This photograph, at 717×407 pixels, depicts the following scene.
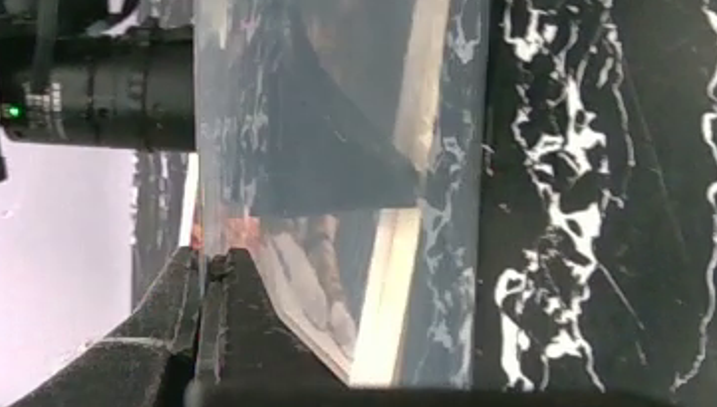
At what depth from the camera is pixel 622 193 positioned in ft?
1.125

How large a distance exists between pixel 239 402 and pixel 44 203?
2.859 ft

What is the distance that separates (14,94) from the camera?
15.00 inches

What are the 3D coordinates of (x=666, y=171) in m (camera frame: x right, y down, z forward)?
(0.109, -0.012, 0.325)

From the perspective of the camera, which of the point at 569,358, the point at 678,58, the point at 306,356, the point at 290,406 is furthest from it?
the point at 569,358

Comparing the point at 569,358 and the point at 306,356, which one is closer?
the point at 306,356

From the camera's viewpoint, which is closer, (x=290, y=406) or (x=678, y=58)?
(x=290, y=406)

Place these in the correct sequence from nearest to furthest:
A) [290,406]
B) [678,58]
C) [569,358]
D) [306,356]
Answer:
[290,406], [306,356], [678,58], [569,358]

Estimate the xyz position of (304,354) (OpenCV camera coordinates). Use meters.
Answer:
(-0.006, 0.016, 0.095)

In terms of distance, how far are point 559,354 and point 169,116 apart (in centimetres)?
19.9

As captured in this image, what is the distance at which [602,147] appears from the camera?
1.146 feet

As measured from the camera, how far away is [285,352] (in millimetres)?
95

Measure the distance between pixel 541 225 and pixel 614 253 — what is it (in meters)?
0.041

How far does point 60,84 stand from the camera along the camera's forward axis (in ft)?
1.251

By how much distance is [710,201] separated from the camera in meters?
0.312

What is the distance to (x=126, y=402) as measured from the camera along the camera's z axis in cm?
7.8

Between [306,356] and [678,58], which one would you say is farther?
[678,58]

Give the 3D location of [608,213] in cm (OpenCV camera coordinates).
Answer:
(9.5, 0.3, 34.8)

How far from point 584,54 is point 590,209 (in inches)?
2.44

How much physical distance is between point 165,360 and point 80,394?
0.46 inches

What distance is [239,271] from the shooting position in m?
0.126

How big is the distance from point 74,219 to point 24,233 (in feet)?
0.171

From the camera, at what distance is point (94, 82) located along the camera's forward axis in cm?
38.3
